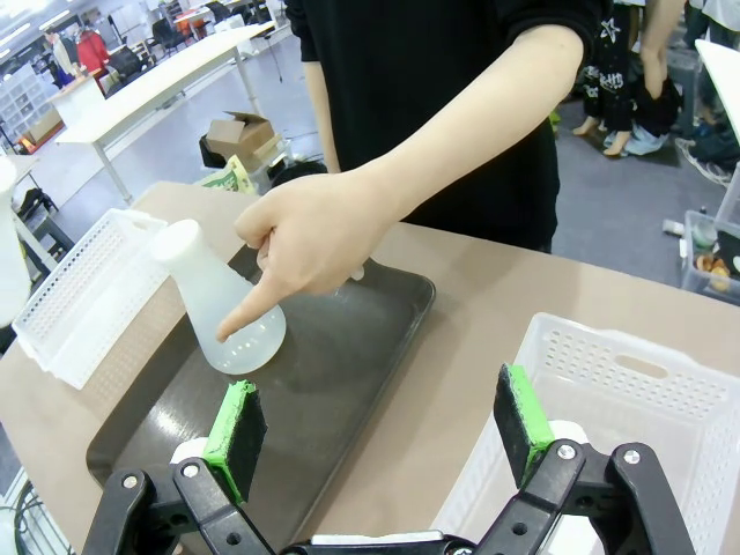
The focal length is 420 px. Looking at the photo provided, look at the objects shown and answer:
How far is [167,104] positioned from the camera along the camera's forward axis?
4082mm

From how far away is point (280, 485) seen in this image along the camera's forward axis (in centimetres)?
36.8

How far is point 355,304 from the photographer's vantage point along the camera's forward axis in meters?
0.489

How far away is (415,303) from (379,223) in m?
0.195

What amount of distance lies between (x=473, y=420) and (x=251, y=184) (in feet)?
6.226

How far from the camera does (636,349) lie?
11.94 inches

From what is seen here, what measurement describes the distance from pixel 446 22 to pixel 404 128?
15.0 cm

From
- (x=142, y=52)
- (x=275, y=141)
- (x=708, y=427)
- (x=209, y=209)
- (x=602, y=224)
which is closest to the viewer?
(x=708, y=427)

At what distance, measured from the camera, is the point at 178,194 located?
2.526ft

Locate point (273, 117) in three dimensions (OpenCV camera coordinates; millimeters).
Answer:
(-752, -1319, 2999)

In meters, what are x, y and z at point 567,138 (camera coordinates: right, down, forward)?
(1.079, -0.826, 2.036)

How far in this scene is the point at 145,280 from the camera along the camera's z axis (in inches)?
22.02

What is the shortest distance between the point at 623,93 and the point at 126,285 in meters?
2.202

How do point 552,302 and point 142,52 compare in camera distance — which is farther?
point 142,52

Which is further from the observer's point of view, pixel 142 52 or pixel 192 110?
pixel 142 52

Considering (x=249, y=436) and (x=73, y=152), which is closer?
(x=249, y=436)

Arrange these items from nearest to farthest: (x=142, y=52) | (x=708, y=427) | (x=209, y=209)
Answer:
1. (x=708, y=427)
2. (x=209, y=209)
3. (x=142, y=52)

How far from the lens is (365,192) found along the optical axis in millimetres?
278

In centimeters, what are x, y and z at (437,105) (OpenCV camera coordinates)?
(7.9, -21.6, 46.1)

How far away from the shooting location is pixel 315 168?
230.5 cm

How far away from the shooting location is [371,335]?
1.499 feet

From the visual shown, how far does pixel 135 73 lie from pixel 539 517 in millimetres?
5859

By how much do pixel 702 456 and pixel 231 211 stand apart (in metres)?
0.733
